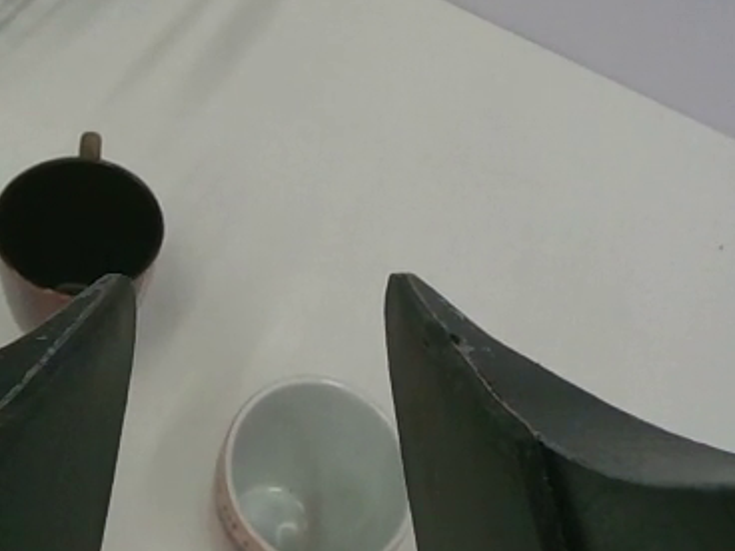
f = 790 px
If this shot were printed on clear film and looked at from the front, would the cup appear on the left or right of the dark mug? right
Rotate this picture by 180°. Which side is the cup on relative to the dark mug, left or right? left
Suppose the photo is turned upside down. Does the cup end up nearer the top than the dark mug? yes
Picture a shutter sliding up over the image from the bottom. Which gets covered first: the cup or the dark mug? the cup
